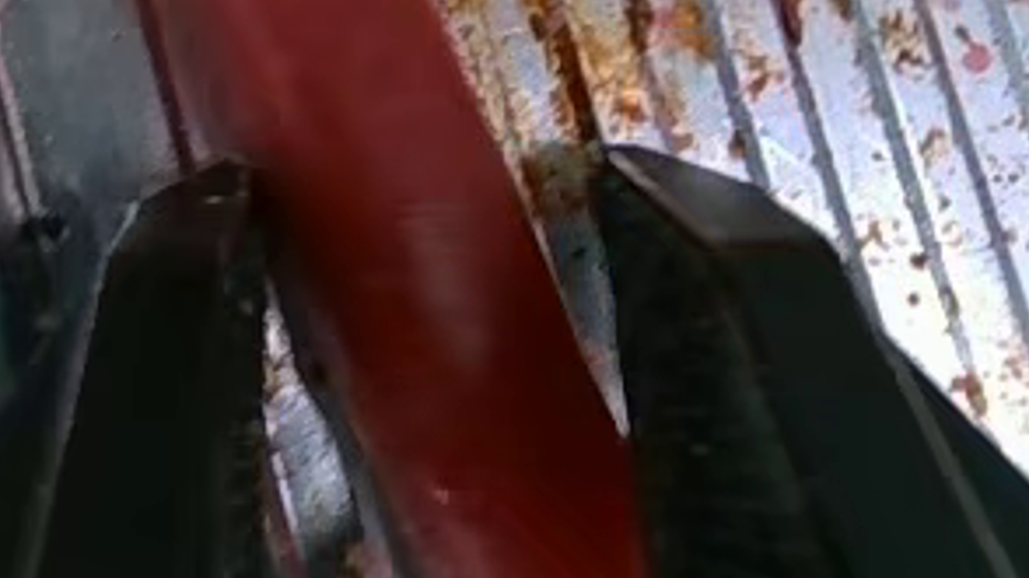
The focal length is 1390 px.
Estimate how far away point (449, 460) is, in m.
0.09
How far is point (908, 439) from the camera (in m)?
0.06
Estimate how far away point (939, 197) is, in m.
0.11
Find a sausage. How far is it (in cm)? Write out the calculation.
Pixel: (295, 5)
Edge pixels: (305, 324), (529, 224)
Size in pixels = √((529 - 305)² + (324 - 224)²) = 245 px
True size ≈ 1.7 cm
Depth = focal length × true size / size in pixels = 1390 × 1.7 / 245 = 9.6 cm
